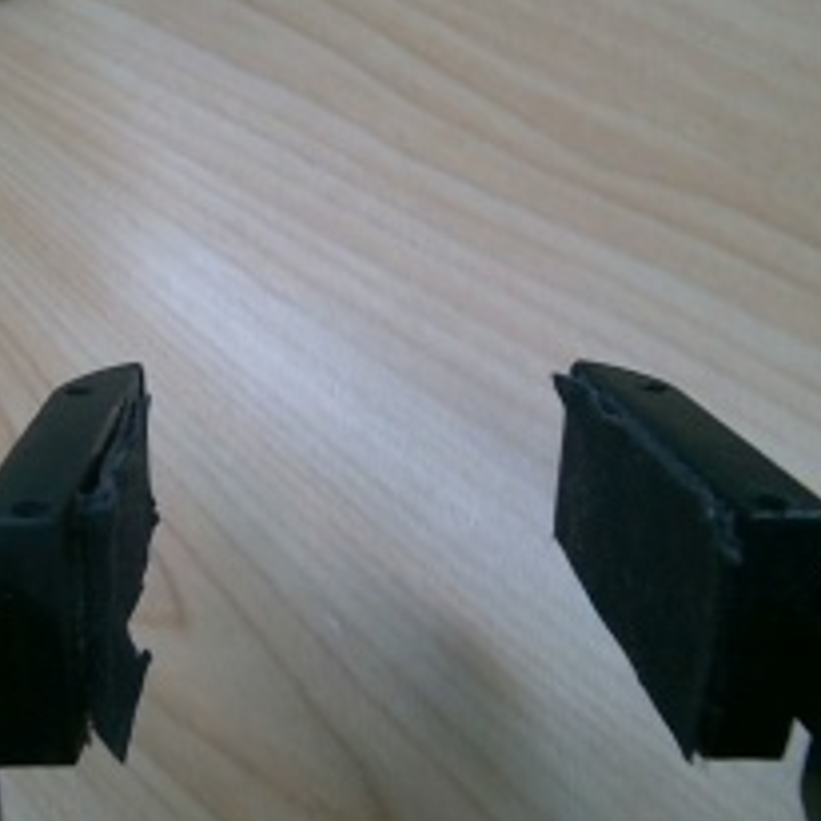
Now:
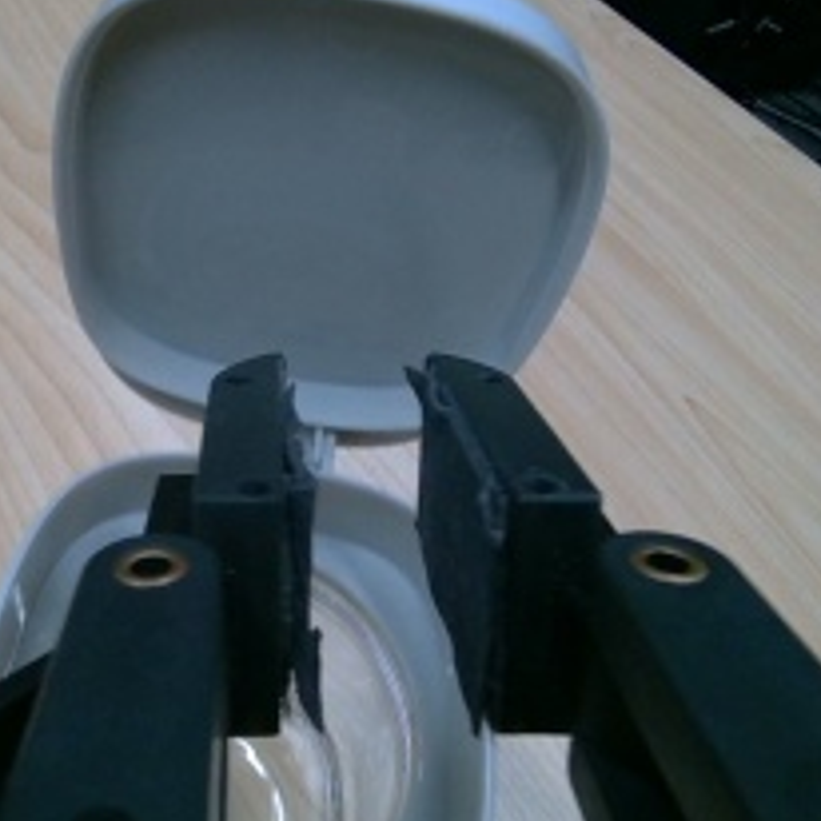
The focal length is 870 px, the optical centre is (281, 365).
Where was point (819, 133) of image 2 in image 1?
out of view
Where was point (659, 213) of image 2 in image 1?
out of view
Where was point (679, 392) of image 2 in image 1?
out of view
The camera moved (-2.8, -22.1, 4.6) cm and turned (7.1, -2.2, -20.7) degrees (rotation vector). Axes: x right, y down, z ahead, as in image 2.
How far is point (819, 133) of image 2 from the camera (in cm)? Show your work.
In image 1: out of view, so can't triangulate
Depth by eye ≈ 173.5 cm
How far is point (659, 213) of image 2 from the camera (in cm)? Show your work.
In image 1: out of view, so can't triangulate
Depth by eye ≈ 38.7 cm
